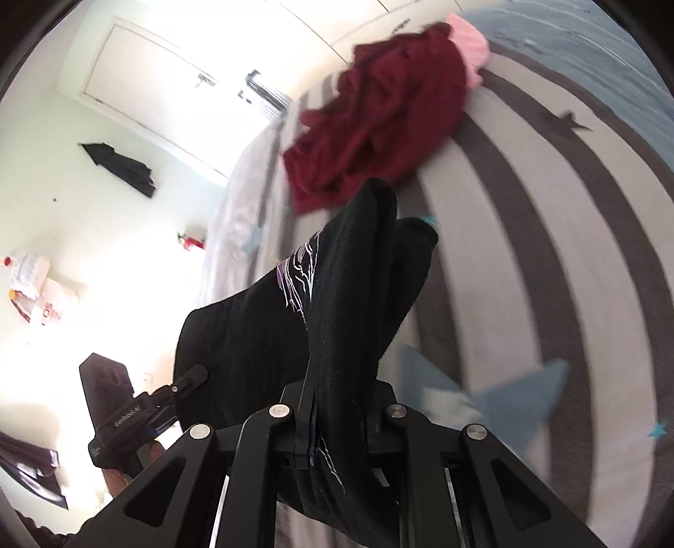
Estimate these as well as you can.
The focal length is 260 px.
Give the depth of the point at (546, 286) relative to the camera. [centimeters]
13.7 cm, roughly.

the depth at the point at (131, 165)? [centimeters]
That's 159.2 cm.

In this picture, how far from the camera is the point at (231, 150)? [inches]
75.0 in from the camera.

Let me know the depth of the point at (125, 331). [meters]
Around 1.286 m.

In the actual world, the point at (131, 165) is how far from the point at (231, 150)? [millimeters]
That's roughly 1014 mm.

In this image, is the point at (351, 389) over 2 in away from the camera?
yes

